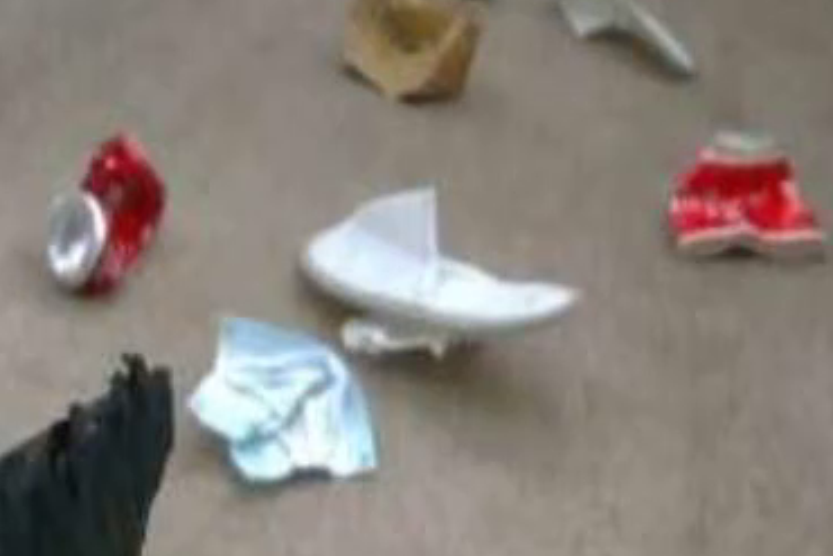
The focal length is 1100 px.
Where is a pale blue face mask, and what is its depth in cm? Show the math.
Position in the image: (282, 399)
Opposite edges: (274, 327), (287, 478)
Size in the image = √((287 − 274)² + (478 − 327)²) = 152 px
Physical size ≈ 10.4 cm
Distance = focal length × physical size / size in the image = 1100 × 10.4 / 152 = 75.3 cm
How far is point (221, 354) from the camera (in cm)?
76.7
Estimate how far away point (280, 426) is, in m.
0.735
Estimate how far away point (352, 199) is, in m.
1.027
